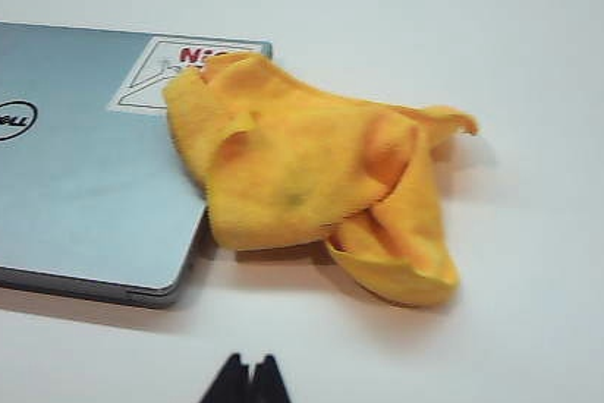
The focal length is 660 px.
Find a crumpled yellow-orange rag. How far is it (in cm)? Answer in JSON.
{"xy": [308, 178], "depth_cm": 37.8}
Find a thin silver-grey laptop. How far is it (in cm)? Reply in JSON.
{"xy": [16, 156], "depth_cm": 43.6}
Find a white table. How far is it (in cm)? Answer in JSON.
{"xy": [601, 68], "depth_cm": 49.5}
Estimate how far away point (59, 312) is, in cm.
37.0
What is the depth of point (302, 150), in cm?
38.9
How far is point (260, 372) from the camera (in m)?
0.326
